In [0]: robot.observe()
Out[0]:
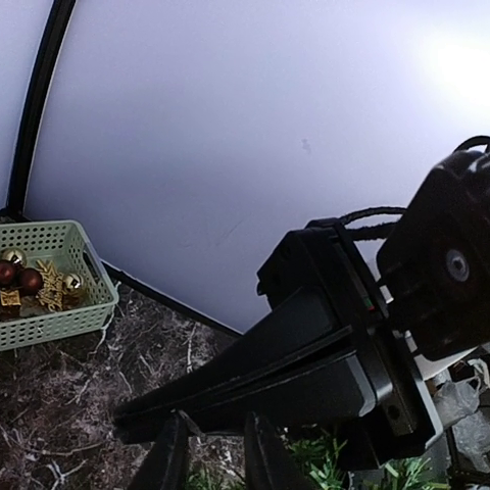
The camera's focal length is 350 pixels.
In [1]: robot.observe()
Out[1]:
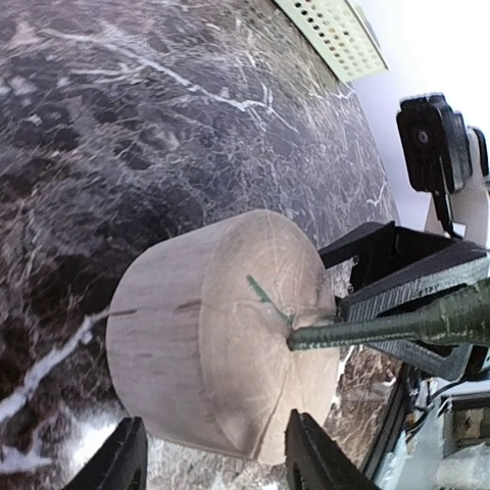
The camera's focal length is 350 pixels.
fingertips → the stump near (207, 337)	0.030 metres
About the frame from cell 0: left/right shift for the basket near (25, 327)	Left by 0.267 metres
